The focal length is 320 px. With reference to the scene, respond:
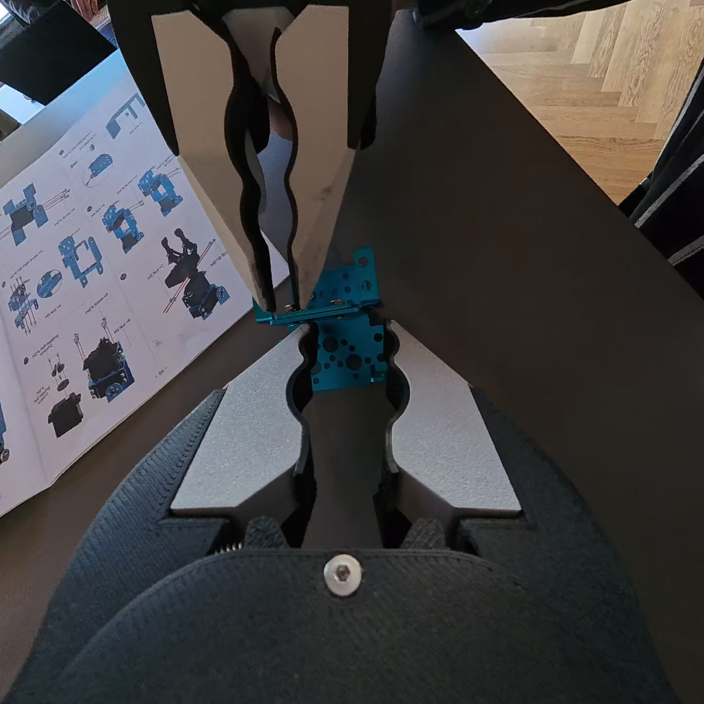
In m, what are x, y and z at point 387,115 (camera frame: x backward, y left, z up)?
(-0.195, -0.022, 0.144)

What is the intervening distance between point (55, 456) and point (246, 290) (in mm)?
165

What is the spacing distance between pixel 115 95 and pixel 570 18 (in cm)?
182.7

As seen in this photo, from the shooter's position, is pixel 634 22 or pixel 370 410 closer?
pixel 370 410

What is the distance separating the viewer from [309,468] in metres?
0.080

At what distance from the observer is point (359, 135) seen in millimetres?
114

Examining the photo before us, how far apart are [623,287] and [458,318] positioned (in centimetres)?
6.8

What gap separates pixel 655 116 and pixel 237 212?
5.292 ft

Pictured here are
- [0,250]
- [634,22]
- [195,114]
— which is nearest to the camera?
[195,114]

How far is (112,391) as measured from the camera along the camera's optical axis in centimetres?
20.7

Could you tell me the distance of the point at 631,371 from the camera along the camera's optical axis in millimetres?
129

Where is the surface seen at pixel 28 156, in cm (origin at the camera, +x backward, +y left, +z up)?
(-30.6, 30.9, 18.7)

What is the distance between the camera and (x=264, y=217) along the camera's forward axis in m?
0.205

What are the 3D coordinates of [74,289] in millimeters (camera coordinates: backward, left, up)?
(-240, 208, 47)

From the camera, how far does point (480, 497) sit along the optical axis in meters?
0.065

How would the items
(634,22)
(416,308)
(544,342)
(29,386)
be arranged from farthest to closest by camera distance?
(634,22) → (29,386) → (416,308) → (544,342)

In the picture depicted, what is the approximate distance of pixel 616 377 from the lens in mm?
131

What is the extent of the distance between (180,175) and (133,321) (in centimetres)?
11.4

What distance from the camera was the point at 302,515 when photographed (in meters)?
0.154

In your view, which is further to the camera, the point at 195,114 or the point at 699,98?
the point at 699,98

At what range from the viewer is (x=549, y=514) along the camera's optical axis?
62 mm

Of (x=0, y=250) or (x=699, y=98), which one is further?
(x=0, y=250)
